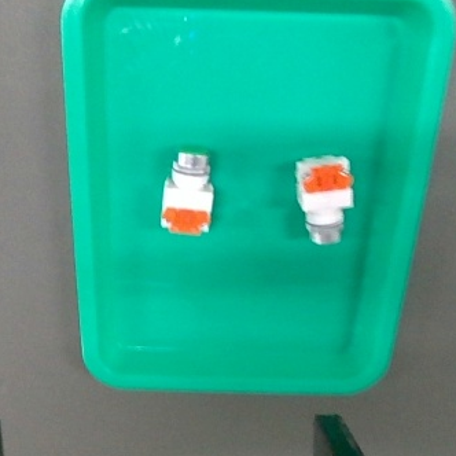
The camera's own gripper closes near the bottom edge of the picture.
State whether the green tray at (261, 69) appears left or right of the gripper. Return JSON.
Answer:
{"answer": "right"}
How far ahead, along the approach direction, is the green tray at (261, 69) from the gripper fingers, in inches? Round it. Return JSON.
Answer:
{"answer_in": 10}
